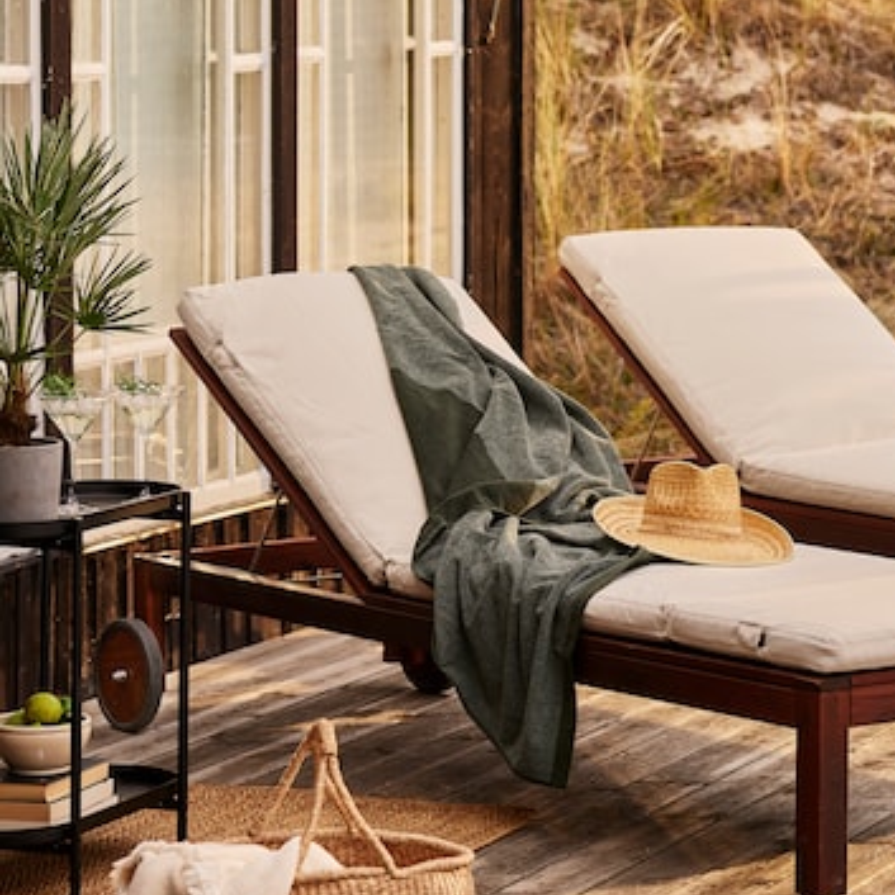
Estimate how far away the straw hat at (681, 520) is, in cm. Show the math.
Opposite edges: (593, 519), (788, 534)
Actual size ≈ 35.5 cm
Size in pixels = √((788 - 593)² + (534 - 519)²) = 196 px
Focal length ≈ 2670 px
Depth = focal length · actual size / size in pixels = 2670 · 35.5 / 196 = 483.6 cm
